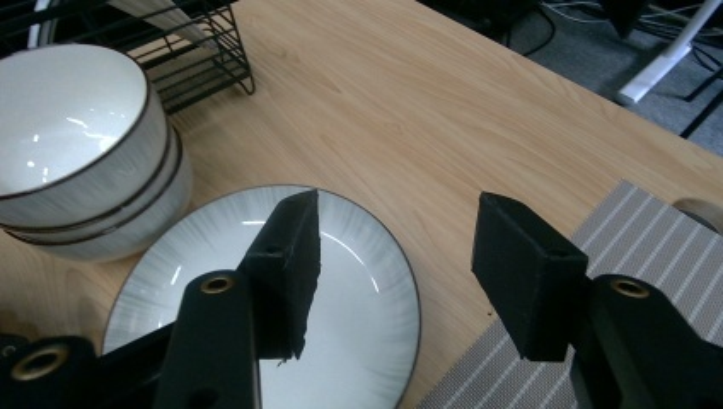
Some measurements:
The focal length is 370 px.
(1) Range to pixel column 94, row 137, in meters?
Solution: around 0.235 m
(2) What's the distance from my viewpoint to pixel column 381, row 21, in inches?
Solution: around 18.1 in
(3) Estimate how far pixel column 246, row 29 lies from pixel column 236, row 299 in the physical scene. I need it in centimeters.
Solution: around 46.1 cm
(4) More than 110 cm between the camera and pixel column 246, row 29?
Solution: no
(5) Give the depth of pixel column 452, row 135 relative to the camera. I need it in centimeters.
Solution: around 34.7 cm
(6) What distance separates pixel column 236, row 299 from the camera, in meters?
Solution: around 0.065 m
